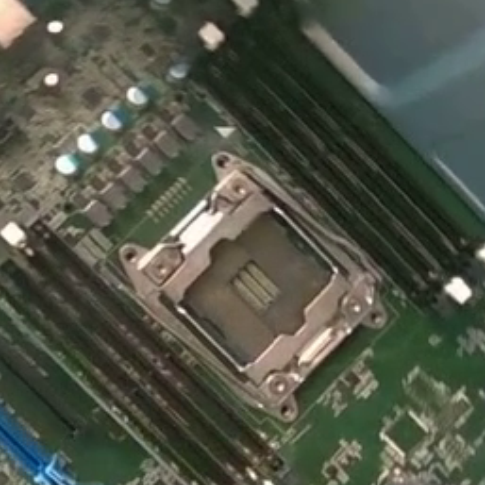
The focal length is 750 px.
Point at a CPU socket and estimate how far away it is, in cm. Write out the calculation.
Pixel: (250, 280)
Edge pixels: (184, 217), (328, 352)
Apparent span = sqrt((328 - 184)**2 + (352 - 217)**2) = 197 px
Physical span ~ 8.5 cm
Distance from the camera = focal length * physical span / apparent span = 750 * 8.5 / 197 = 32.4 cm
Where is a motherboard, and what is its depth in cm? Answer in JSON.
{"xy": [174, 287], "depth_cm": 31.2}
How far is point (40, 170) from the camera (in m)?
0.317
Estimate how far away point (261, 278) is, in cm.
32.1
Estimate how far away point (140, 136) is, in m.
0.319
